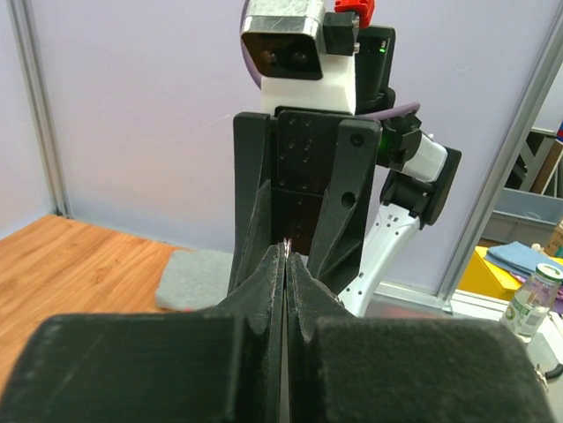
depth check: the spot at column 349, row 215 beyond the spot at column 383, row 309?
No
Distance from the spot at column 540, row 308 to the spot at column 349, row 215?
698 mm
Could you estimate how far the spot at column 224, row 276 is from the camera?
743 mm
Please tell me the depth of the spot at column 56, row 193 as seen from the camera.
924 mm
